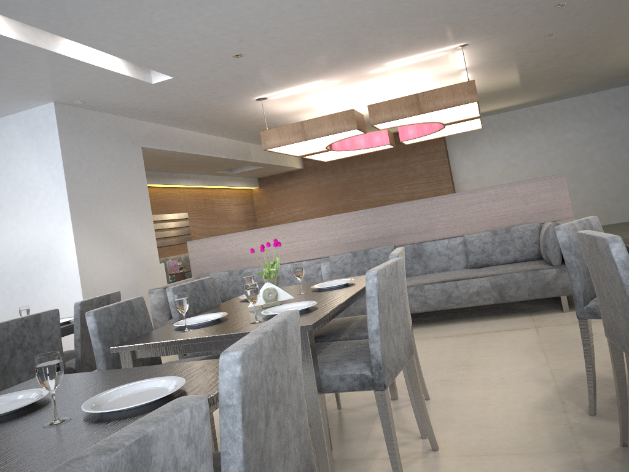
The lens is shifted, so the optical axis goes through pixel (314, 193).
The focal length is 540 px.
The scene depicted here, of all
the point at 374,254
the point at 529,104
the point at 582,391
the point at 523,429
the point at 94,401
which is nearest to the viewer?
the point at 94,401

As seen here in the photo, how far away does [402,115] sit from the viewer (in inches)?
227

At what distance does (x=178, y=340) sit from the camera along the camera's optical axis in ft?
6.09

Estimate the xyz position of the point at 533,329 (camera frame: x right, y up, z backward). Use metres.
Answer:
(1.47, -0.91, -3.65)

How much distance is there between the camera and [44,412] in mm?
1197

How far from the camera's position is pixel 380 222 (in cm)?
516

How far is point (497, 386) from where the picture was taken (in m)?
2.68

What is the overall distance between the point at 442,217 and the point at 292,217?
6934 millimetres

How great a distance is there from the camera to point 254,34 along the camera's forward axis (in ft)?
14.0

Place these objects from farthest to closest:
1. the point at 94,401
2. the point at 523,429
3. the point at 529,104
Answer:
the point at 529,104 > the point at 523,429 > the point at 94,401

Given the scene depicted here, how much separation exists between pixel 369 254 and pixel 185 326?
10.0 ft

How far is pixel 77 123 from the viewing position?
5328mm

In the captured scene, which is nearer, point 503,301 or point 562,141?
point 503,301

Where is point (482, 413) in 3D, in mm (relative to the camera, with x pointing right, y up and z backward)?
(738, -966, -2384)

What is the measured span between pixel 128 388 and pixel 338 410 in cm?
172

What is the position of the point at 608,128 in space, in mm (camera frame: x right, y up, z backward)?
(5544, 1227, -10243)

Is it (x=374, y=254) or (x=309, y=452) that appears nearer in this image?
(x=309, y=452)

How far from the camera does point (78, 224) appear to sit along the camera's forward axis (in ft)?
16.7

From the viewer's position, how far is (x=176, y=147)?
6973 mm

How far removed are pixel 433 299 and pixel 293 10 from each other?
242 centimetres

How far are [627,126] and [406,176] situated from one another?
13.7 feet

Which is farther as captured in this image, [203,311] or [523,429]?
[203,311]

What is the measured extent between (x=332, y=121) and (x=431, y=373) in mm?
3492
